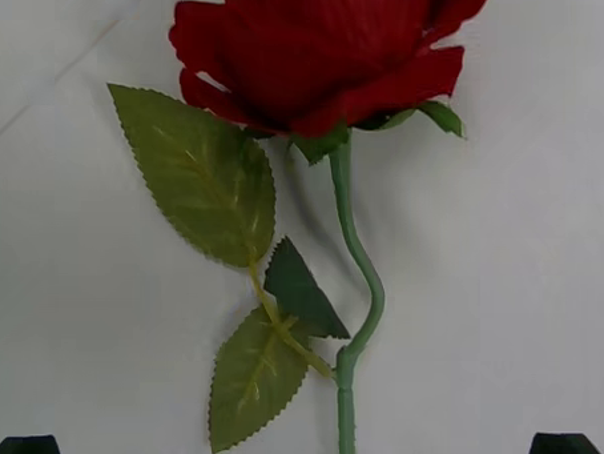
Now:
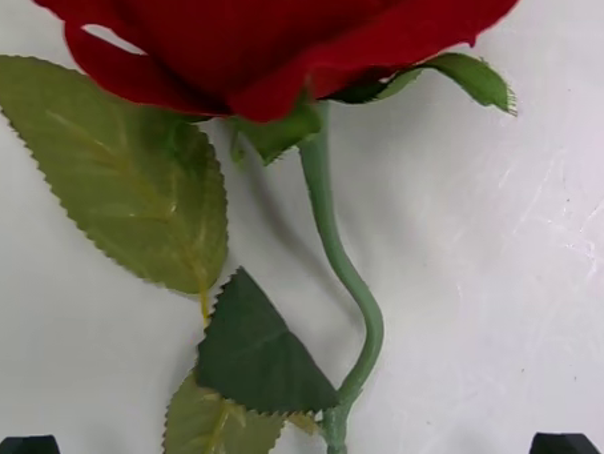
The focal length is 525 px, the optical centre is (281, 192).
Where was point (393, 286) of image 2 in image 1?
[392, 271]
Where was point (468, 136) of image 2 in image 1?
[452, 162]
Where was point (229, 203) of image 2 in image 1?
[277, 199]
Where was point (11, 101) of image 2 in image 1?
[129, 119]
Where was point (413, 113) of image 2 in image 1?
[411, 143]
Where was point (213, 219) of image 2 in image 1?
[263, 211]
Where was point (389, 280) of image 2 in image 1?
[390, 266]
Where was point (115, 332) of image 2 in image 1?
[182, 295]
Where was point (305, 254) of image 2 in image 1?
[328, 243]
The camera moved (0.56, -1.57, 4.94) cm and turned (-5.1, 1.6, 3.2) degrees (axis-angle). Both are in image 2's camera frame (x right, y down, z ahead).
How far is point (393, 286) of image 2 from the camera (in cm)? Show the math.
In image 1: (392, 271)
Lens distortion: small
Without the rotation = (392, 271) rotated by (5.1, -1.6, -3.2) degrees = (379, 218)
Parallax in y = 218 - 286 = -68 px
Pixels from centre = 218 - 192 = 26 px
Depth = (focal length * move down - pixels from centre * move ahead) / parallax = (525 * (-1.57) - 26 * 4.94) / (-68) = (-824.25 - 128.44) / (-68) = -952.69 / (-68) = 14.0 cm
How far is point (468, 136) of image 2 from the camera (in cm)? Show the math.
In image 1: (452, 162)
Lens distortion: small
Without the rotation = (452, 162) rotated by (5.1, -1.6, -3.2) degrees = (434, 106)
Parallax in x = 434 - 468 = -34 px
Pixels from centre = 434 - 281 = 153 px
Depth = (focal length * move right - pixels from centre * move ahead) / parallax = (525 * 0.56 - 153 * 4.94) / (-34) = (294 - 755.82) / (-34) = -461.82 / (-34) = 13.6 cm
